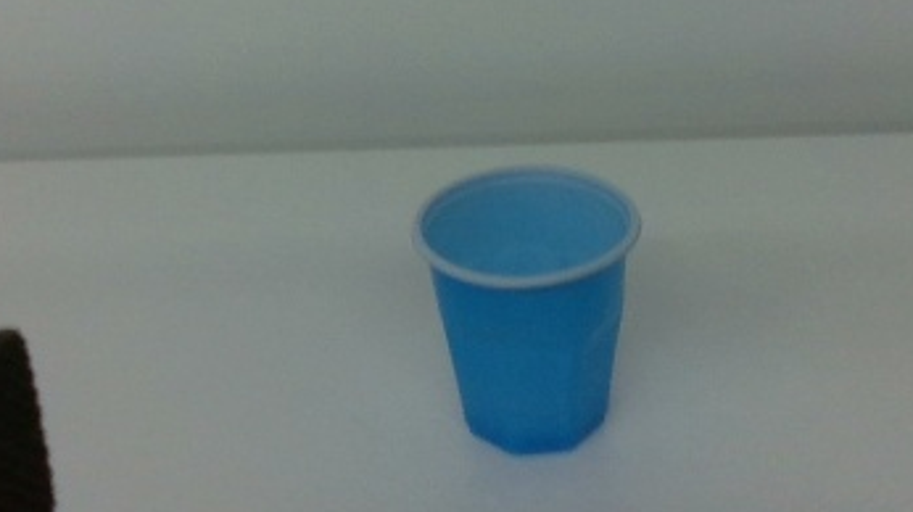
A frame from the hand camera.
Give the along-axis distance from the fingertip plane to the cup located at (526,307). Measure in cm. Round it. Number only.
20

